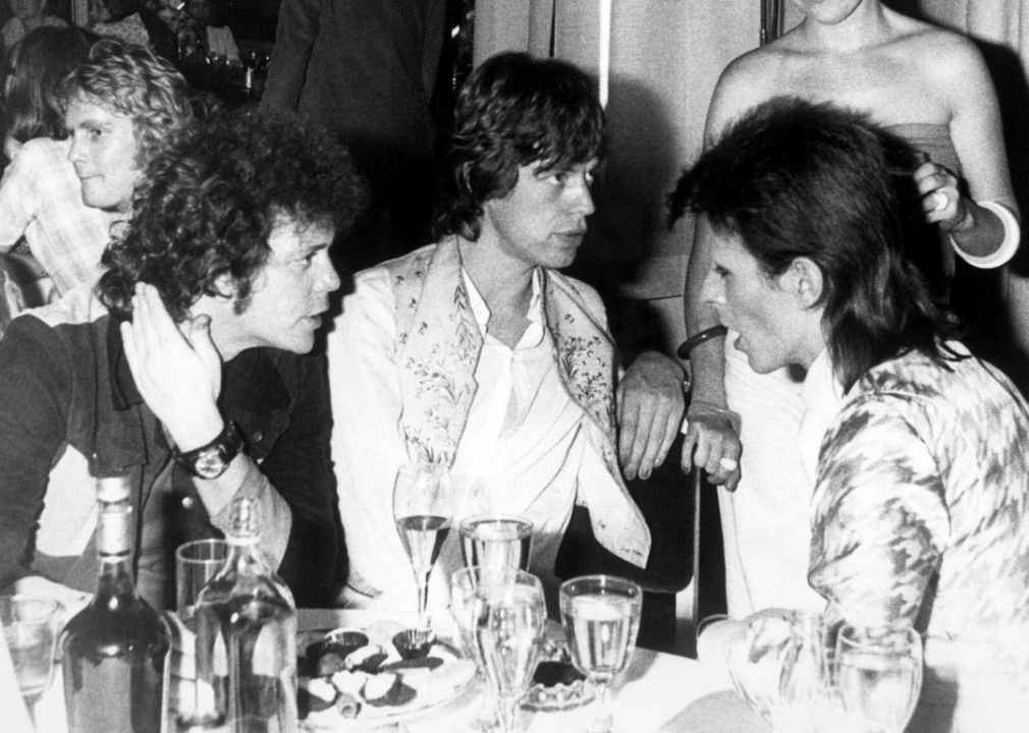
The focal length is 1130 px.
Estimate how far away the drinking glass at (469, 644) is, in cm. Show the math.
Edge pixels: (476, 567), (476, 729)
Real size: about 14.3 cm
Size in pixels = 729 - 567 = 162 px
Depth = focal length * real size / size in pixels = 1130 * 14.3 / 162 = 99.7 cm
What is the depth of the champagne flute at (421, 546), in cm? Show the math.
Edge pixels: (422, 465), (422, 630)
Real size: about 18.1 cm
Size in pixels = 630 - 465 = 165 px
Depth = focal length * real size / size in pixels = 1130 * 18.1 / 165 = 124.0 cm
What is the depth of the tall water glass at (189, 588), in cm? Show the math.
Edge pixels: (202, 539), (195, 724)
Real size: about 17.6 cm
Size in pixels = sqrt((202 - 195)^2 + (724 - 539)^2) = 185 px
Depth = focal length * real size / size in pixels = 1130 * 17.6 / 185 = 107.5 cm
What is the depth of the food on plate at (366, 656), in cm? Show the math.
Edge pixels: (347, 657), (387, 657)
Real size: about 3.8 cm
Size in pixels = 387 - 347 = 40 px
Depth = focal length * real size / size in pixels = 1130 * 3.8 / 40 = 107.3 cm
